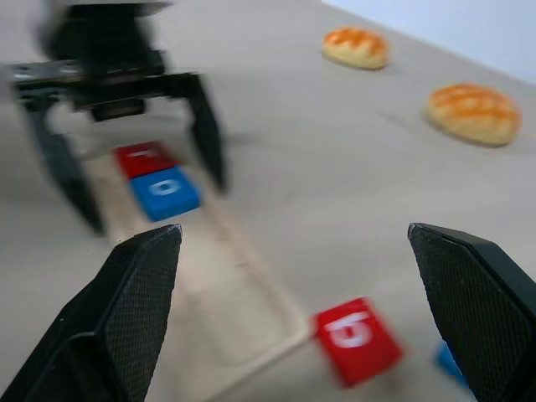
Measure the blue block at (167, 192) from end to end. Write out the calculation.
Actual span ≈ 3.1 cm
Opposite edges: (139, 201), (191, 185)
Apparent span = √((191 - 139)² + (201 - 185)²) = 54 px
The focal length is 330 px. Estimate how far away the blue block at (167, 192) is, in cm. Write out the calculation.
Distance from the camera = focal length · actual span / apparent span = 330 · 3.1 / 54 = 18.9 cm
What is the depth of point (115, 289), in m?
0.064
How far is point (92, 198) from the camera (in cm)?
17.0
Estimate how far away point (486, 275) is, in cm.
6.7
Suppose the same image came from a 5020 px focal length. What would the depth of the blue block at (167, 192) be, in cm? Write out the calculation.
Distance from the camera = focal length · actual span / apparent span = 5020 · 3.1 / 54 = 288.2 cm
